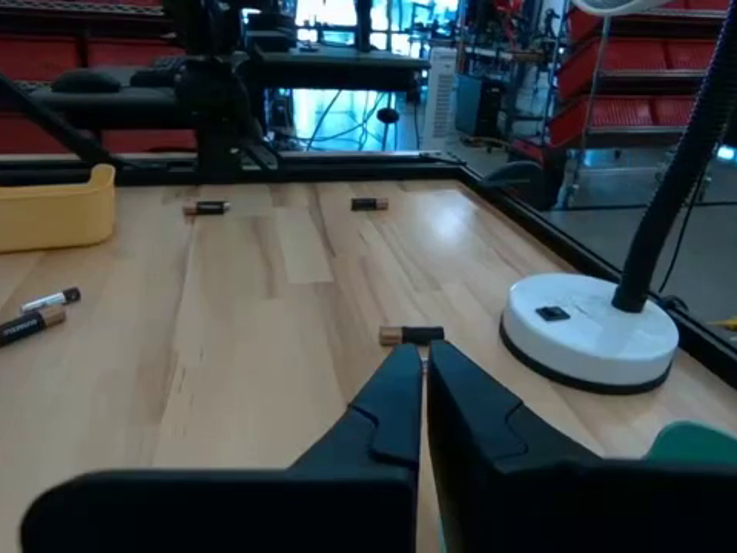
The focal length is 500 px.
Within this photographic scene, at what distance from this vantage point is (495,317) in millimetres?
421

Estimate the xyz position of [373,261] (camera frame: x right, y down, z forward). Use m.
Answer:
(0.005, -0.015, 0.506)

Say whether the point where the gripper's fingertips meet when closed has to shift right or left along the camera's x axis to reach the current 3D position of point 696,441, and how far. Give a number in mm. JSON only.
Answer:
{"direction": "right", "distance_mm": 138}

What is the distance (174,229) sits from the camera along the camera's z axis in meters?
0.551

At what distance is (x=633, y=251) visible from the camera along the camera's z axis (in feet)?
1.229

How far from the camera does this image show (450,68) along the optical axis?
13.211ft

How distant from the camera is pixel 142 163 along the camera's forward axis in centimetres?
69.1

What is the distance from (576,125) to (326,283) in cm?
315.6

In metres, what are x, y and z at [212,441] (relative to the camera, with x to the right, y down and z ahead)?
(-0.089, 0.094, 0.282)

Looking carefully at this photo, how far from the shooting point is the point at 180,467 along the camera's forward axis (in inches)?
10.38

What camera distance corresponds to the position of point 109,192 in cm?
48.4

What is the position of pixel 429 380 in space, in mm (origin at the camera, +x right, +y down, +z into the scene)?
(11, 19, 90)

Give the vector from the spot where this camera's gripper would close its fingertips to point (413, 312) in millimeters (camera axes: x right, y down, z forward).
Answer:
(29, 11, 312)

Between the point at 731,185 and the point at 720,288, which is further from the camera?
the point at 731,185

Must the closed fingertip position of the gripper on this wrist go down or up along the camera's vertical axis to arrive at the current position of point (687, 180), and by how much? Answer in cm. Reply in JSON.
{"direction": "up", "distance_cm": 8.4}

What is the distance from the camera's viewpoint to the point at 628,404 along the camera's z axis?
0.332 m

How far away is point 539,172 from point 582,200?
9.418 feet

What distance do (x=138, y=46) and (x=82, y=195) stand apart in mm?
2341

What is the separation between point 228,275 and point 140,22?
2.437m

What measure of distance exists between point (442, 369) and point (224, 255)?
439mm

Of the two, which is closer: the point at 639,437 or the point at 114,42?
the point at 639,437

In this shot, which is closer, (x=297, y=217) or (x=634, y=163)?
(x=297, y=217)

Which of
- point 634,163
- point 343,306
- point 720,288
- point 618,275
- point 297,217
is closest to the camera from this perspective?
point 343,306

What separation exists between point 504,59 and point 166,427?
4304 mm

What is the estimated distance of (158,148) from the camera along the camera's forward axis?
0.897 meters

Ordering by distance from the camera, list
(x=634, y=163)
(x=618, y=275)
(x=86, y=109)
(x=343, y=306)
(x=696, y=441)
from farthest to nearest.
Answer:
1. (x=634, y=163)
2. (x=86, y=109)
3. (x=618, y=275)
4. (x=343, y=306)
5. (x=696, y=441)

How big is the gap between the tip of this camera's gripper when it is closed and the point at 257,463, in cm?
19.4
